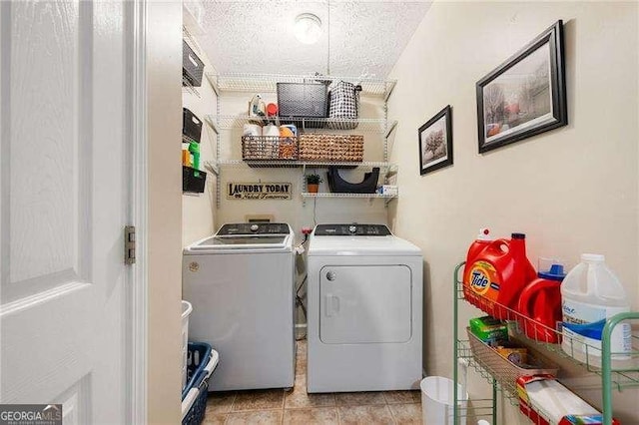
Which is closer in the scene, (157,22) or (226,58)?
(157,22)

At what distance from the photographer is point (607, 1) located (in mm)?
722

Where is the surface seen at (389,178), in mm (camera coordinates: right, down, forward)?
(731, -358, 2703)

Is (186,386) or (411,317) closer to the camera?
(186,386)

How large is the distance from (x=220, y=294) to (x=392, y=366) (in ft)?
4.12

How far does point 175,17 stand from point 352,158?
161cm

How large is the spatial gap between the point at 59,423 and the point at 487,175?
1608 millimetres

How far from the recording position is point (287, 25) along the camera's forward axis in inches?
75.2

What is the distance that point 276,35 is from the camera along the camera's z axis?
2.01 metres

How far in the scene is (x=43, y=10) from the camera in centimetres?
49

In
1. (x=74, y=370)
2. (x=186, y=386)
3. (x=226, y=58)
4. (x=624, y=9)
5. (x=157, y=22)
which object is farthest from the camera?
(x=226, y=58)

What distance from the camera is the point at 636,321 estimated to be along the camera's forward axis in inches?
26.1

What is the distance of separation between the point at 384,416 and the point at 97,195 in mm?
1892

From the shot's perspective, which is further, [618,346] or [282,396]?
[282,396]

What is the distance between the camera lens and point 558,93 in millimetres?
849

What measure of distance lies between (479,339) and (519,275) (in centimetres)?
34

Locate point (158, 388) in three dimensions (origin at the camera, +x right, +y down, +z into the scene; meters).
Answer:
(-0.54, 0.59, 0.87)

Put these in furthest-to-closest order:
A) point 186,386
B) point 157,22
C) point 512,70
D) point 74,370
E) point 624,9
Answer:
point 186,386 → point 512,70 → point 157,22 → point 624,9 → point 74,370

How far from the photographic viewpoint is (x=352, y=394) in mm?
1797

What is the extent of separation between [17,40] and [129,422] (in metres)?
0.93

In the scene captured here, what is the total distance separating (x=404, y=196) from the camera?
7.44ft

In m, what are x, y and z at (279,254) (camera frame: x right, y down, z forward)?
(-0.27, 0.29, 1.76)

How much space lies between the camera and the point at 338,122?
2465 millimetres
